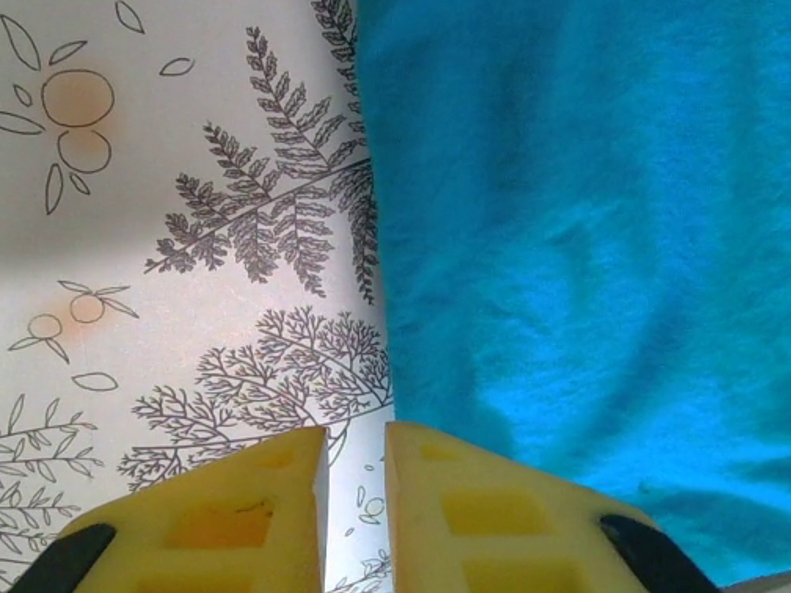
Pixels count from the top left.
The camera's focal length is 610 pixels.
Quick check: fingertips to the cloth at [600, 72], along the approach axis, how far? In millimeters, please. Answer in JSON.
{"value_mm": 64}
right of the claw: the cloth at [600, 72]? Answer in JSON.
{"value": true}
